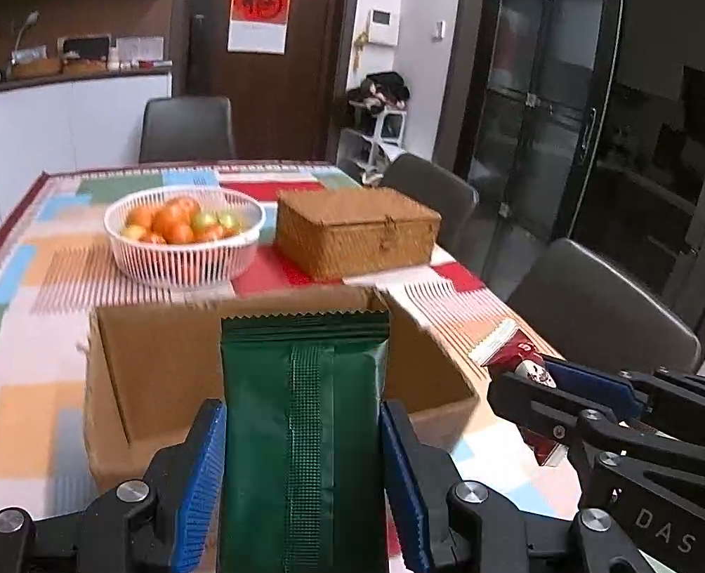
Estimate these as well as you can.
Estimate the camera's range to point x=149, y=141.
About 148.3cm.

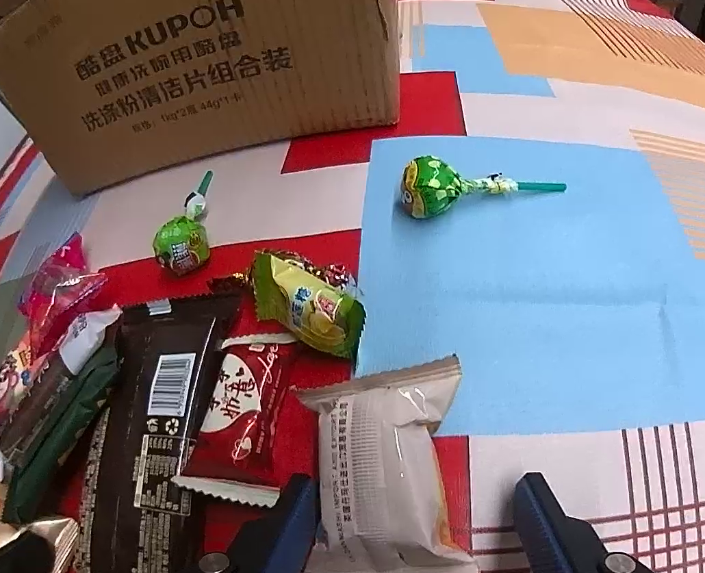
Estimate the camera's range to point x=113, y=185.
About 25.5cm.

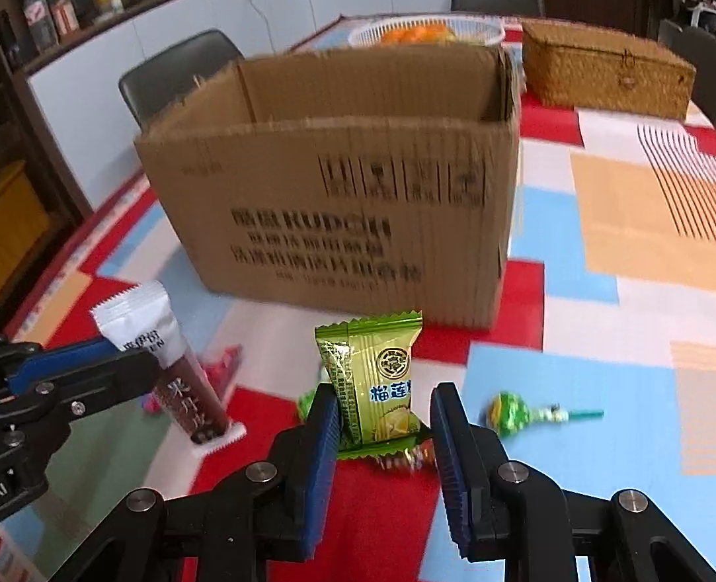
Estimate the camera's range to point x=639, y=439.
About 19.2cm.

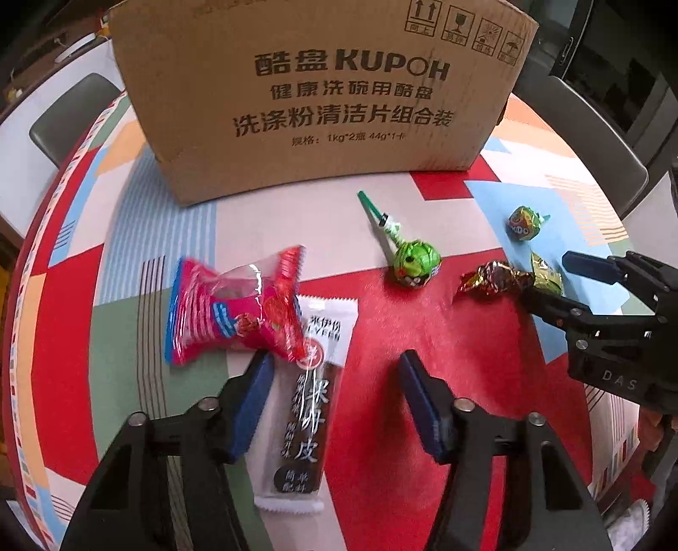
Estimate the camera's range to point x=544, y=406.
About 11.3cm.

